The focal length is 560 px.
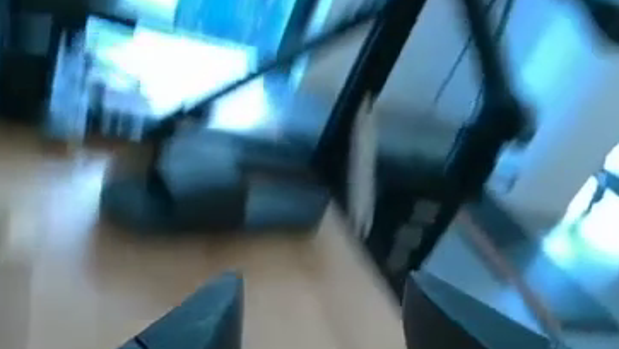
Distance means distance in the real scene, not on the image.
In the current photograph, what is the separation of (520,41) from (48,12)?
101.59 inches

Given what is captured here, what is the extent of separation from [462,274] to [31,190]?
72.23 inches

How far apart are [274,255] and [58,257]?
19.2 cm

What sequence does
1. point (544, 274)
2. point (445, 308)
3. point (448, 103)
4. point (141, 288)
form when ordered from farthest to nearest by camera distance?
point (448, 103) > point (544, 274) > point (141, 288) > point (445, 308)

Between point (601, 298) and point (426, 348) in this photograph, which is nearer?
point (426, 348)

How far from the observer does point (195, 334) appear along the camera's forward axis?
7.2 centimetres

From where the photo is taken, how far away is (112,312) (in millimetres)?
379

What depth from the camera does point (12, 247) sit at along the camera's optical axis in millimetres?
392

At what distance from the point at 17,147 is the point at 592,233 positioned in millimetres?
3041

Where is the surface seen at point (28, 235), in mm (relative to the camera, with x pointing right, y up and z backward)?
(-218, -47, -411)

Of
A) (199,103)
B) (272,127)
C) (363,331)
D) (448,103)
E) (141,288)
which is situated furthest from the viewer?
(448,103)

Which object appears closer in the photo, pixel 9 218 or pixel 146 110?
pixel 9 218

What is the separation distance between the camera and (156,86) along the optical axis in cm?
66.2

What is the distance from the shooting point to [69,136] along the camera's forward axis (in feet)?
1.792

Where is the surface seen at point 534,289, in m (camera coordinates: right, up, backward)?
(0.867, -0.450, -2.196)

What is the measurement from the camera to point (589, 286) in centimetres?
241.8

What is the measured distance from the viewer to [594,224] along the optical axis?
3.041 metres

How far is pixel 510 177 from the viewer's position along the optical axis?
9.395 ft

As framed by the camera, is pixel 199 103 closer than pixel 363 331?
No

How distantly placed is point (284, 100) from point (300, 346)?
0.365m

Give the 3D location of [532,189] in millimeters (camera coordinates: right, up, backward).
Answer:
(1111, -76, -2860)

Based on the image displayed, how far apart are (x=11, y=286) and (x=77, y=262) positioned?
54 mm

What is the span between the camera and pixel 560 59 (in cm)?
265.9
